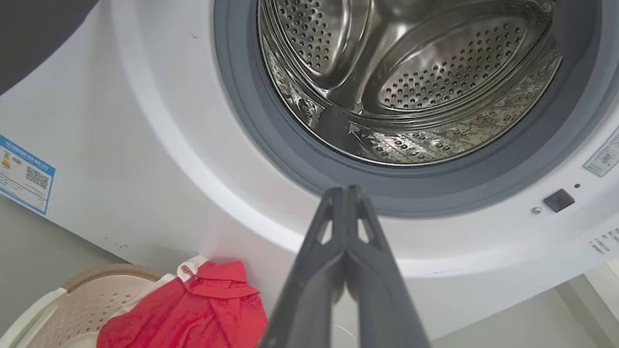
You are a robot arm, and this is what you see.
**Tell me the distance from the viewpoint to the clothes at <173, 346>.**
17.1 inches

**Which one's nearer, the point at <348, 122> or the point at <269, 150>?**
the point at <269, 150>

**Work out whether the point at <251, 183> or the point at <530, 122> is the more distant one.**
the point at <251, 183>

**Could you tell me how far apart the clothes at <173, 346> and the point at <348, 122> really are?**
19.1 inches

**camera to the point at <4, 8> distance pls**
8.8 inches

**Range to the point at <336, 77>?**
28.4 inches

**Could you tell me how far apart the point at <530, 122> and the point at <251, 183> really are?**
12.1 inches

